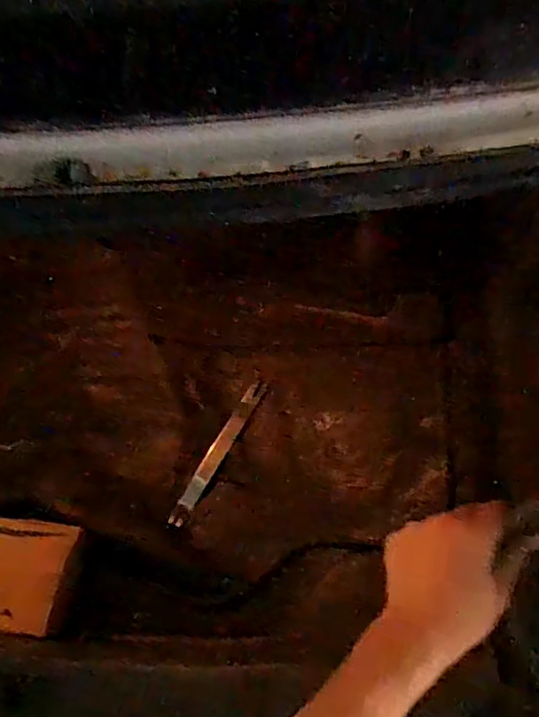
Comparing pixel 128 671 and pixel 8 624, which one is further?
pixel 8 624

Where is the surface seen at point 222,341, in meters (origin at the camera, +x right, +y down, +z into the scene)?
(-0.068, -0.025, 0.815)

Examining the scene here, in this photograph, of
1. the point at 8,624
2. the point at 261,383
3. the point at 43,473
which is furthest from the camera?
the point at 261,383

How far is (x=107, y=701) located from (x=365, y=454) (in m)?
0.421

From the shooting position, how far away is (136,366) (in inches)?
31.10

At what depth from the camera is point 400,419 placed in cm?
78.2

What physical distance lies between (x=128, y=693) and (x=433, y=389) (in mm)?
511

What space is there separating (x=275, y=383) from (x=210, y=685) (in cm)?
38.2

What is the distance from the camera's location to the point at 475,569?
382 mm

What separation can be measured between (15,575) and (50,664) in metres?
0.169

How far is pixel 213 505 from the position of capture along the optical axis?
761 mm

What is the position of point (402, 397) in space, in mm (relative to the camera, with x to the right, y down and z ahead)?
(183, 55, 788)

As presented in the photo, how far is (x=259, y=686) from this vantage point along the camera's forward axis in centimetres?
60.6

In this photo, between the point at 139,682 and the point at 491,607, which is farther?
the point at 139,682

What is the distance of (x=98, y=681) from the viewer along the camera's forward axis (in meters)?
0.566

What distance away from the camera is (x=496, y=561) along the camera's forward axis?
0.390 meters

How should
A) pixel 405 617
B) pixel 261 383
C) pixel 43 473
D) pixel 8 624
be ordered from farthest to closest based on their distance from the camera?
pixel 261 383, pixel 43 473, pixel 8 624, pixel 405 617

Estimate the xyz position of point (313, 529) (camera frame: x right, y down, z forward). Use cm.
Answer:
(5.9, 23.0, 76.4)

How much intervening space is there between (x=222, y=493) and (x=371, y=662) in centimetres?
41.6

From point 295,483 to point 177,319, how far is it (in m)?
0.281

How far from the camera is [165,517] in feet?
2.432

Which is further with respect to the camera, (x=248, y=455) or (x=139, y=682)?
(x=248, y=455)

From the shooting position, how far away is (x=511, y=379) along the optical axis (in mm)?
733
